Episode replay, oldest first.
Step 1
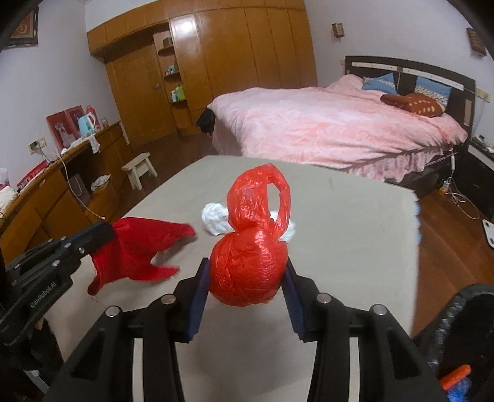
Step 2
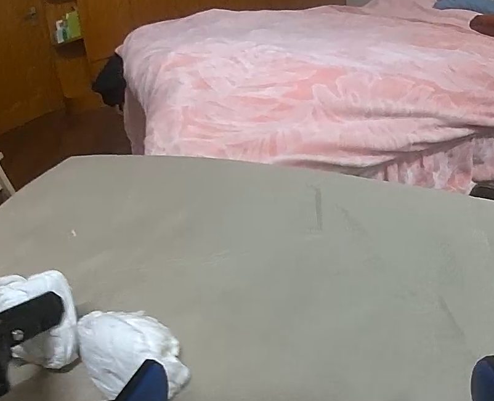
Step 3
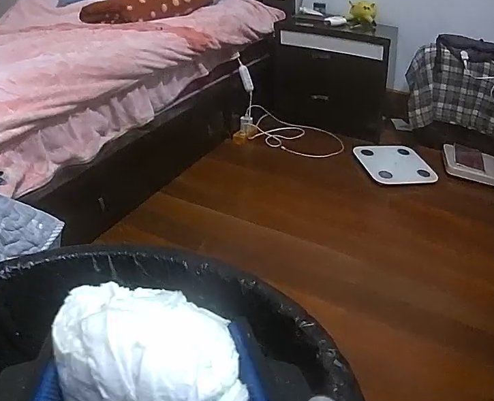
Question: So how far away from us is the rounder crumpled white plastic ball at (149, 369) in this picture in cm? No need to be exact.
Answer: 8 centimetres.

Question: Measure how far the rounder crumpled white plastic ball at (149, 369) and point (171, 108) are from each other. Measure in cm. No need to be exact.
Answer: 135 centimetres.

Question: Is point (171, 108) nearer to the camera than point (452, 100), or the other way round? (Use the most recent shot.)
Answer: Point (171, 108).

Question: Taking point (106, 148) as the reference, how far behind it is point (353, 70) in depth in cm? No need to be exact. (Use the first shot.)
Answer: 51 centimetres.

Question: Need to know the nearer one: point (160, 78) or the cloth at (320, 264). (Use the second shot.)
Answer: The cloth at (320, 264).

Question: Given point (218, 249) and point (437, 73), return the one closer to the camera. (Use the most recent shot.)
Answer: Point (218, 249).

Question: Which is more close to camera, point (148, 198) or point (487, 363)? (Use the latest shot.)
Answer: Point (487, 363).

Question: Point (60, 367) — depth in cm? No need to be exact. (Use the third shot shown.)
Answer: 9 centimetres.

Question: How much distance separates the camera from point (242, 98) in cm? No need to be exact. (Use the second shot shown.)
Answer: 57 centimetres.

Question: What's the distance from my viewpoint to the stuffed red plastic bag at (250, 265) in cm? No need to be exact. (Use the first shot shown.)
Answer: 10 centimetres.

